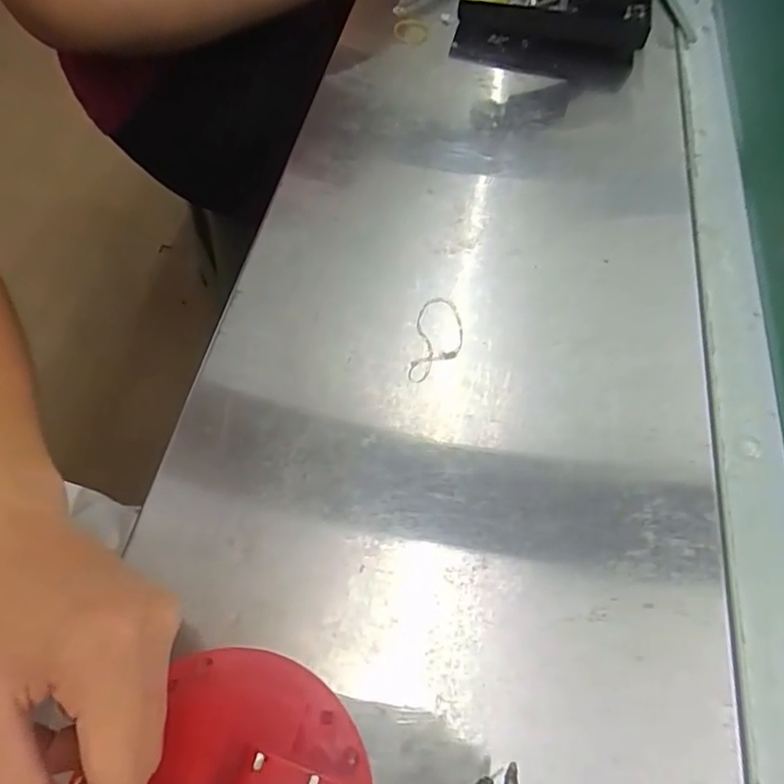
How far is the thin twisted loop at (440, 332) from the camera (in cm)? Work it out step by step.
Edges: (437, 297), (423, 382)
Actual size ~ 5.4 cm
Size in pixels = sqrt((437 - 423)**2 + (382 - 297)**2) = 86 px
Focal length ~ 580 px
Depth = focal length * actual size / size in pixels = 580 * 5.4 / 86 = 36.4 cm
